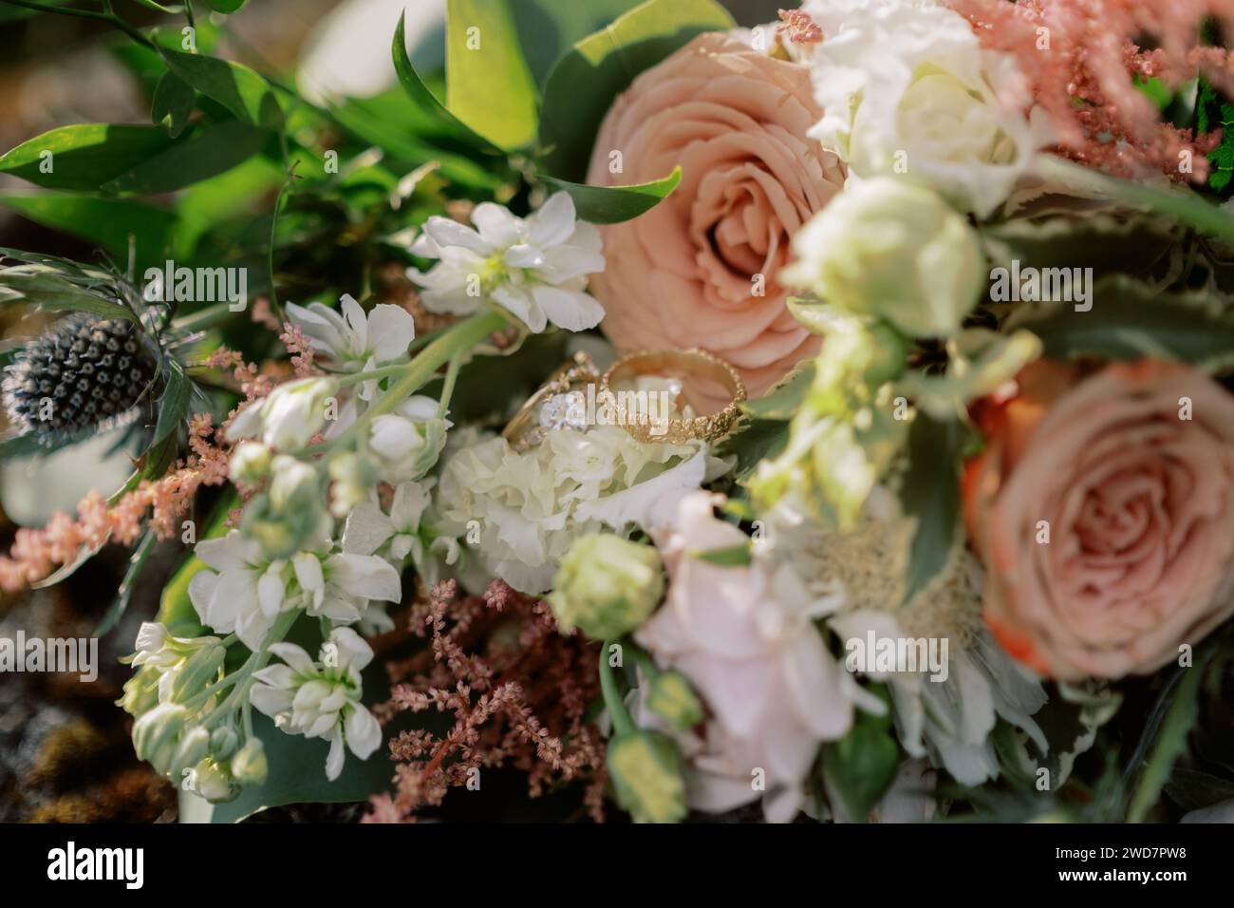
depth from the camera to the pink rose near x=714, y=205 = 0.183 meters.
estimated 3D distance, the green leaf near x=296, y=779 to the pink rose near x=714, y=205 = 0.103 meters.
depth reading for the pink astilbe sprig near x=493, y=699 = 0.169 meters.
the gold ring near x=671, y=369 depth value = 0.190 meters.
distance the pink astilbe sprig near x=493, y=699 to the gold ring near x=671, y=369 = 0.057 meters.
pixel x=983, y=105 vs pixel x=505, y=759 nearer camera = Pixel x=983, y=105.
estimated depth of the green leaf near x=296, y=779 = 0.176 meters.
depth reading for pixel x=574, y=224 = 0.172 meters.
